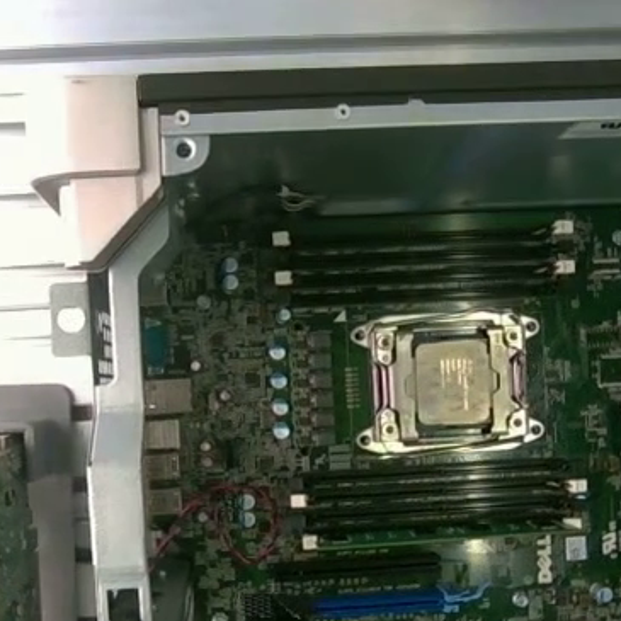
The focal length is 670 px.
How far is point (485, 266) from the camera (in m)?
0.356
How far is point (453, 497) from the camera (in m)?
0.359
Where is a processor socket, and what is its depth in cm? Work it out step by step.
Position in the image: (446, 368)
Edges: (372, 385), (524, 379)
Size in pixels = √((524 − 372)² + (385 − 379)²) = 152 px
Actual size ≈ 8.1 cm
Depth = focal length × actual size ÷ size in pixels = 670 × 8.1 ÷ 152 = 35.7 cm
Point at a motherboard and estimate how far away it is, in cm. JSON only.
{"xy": [393, 402], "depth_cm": 35.5}
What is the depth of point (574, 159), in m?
0.279
